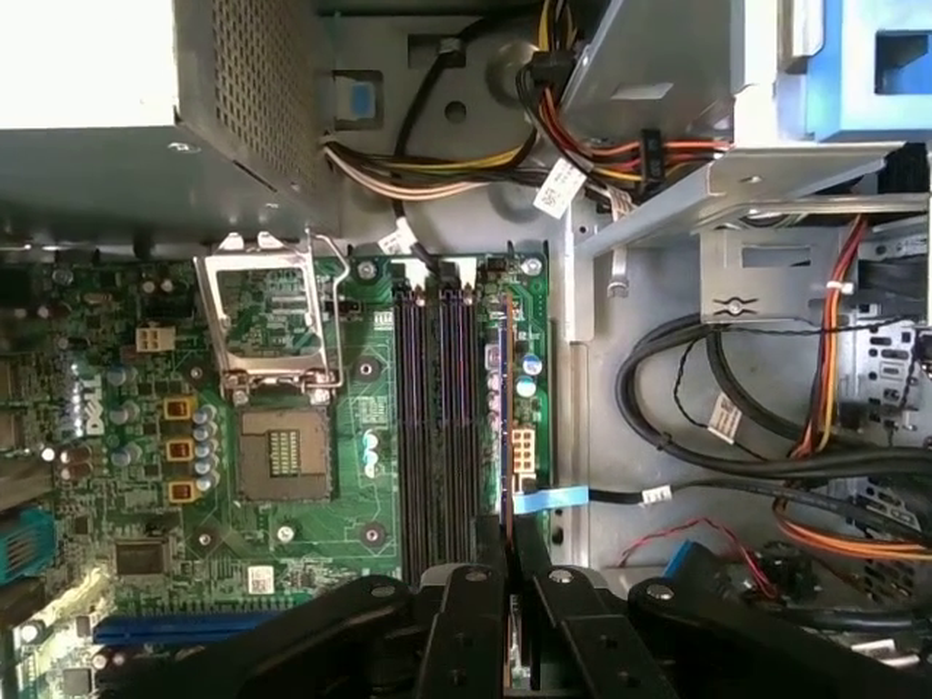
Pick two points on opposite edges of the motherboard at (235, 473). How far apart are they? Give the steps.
Actual span: about 22.1 cm
Opposite edges: (52, 480), (549, 463)
Span in the image = sqrt((549 - 52)^2 + (480 - 463)^2) = 497 px
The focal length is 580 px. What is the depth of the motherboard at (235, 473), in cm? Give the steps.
Distance = focal length * actual span / span in the image = 580 * 22.1 / 497 = 25.8 cm
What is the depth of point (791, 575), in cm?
23.7
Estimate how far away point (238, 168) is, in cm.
13.9
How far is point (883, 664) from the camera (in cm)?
8.1
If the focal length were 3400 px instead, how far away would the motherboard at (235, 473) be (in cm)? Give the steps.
Distance = focal length * actual span / span in the image = 3400 * 22.1 / 497 = 151.2 cm
